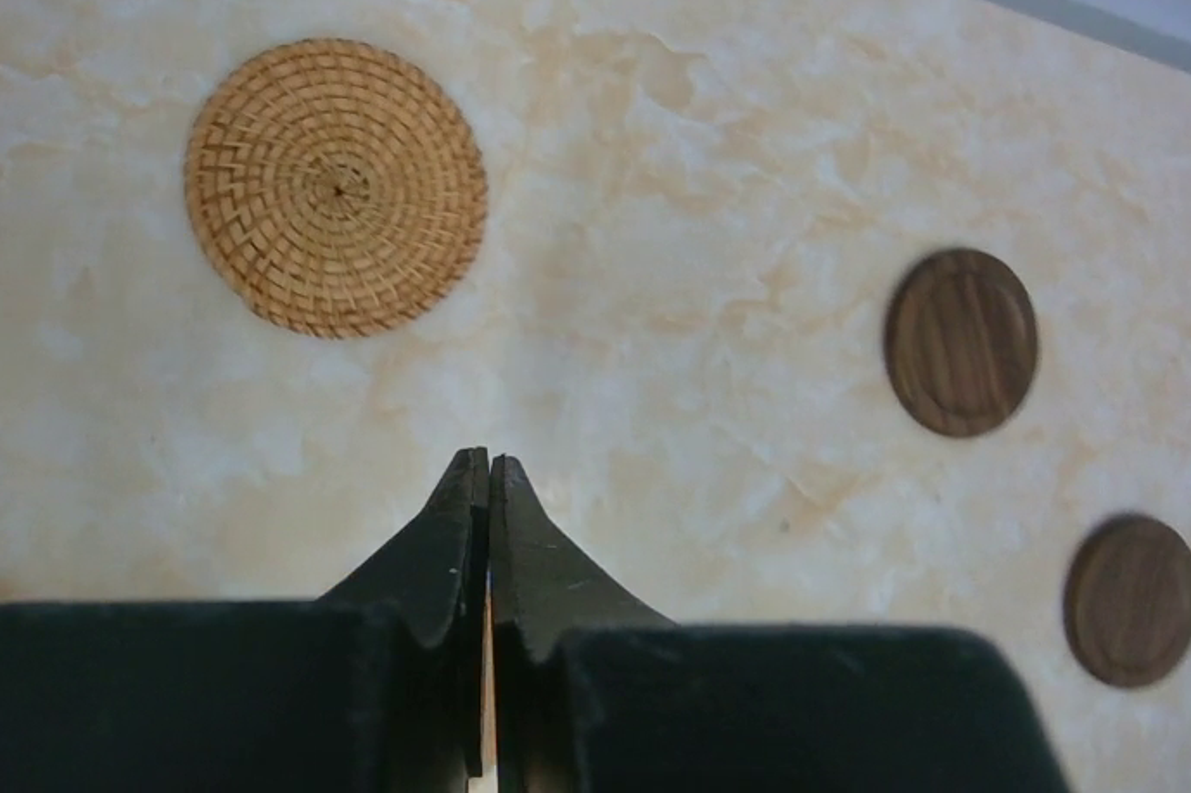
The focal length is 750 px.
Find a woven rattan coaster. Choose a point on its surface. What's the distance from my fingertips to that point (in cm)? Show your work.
Where the fingertips would meet: at (485, 476), depth ~ 14.9 cm
Woven rattan coaster: at (334, 170), depth ~ 27.1 cm
Forward = object depth - fingertip depth = 27.1 - 14.9 = 12.2 cm
Right of the fingertips ~ -5.5 cm
Down from the fingertips ~ -9.5 cm
Straight-line distance = sqrt(forward**2 + right**2 + down**2) = sqrt(12.2**2 + (-5.5)**2 + (-9.5)**2) = 16.4 cm
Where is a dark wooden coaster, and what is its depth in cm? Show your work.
Pixel: (960, 318)
Edge pixels: (961, 249), (961, 436)
Apparent span = 436 - 249 = 187 px
Physical span ~ 8.8 cm
Depth = focal length * physical span / apparent span = 750 * 8.8 / 187 = 35.3 cm
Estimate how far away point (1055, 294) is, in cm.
37.4
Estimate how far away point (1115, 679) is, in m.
0.381
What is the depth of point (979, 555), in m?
0.361
